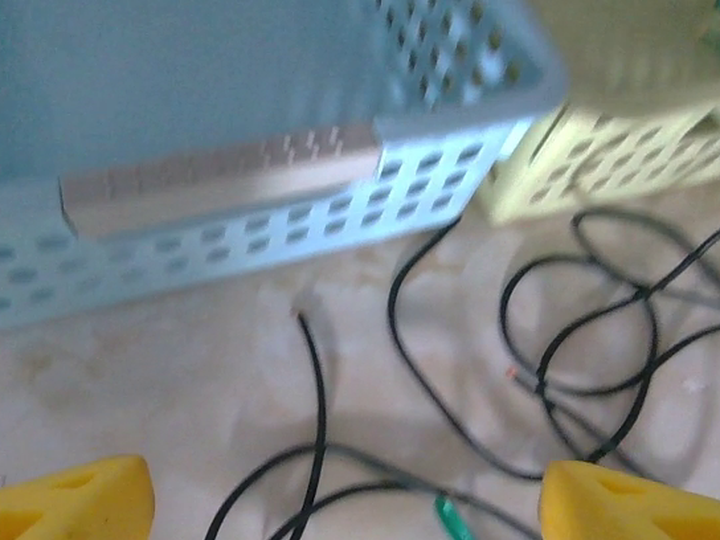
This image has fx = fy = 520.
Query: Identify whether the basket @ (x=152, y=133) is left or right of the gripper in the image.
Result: left
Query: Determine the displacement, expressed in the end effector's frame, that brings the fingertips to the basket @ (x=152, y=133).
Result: 0.086 m to the left / 0.036 m up / 0.169 m forward
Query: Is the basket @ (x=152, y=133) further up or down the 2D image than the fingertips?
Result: up
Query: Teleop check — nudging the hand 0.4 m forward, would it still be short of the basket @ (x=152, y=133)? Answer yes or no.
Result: no
